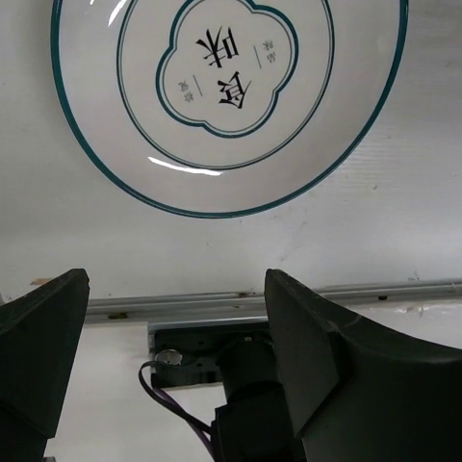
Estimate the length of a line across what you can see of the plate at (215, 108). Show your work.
Actual span ≈ 19.7 cm
Edge pixels: (63, 108), (381, 108)
Span in pixels = 381 − 63 = 318 px
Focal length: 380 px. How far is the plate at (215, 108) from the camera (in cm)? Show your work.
Depth = focal length × actual span / span in pixels = 380 × 19.7 / 318 = 23.5 cm
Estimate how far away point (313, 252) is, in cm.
35.2
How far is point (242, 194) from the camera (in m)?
0.270
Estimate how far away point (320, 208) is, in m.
0.321
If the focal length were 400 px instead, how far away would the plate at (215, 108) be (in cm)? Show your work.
Depth = focal length × actual span / span in pixels = 400 × 19.7 / 318 = 24.8 cm
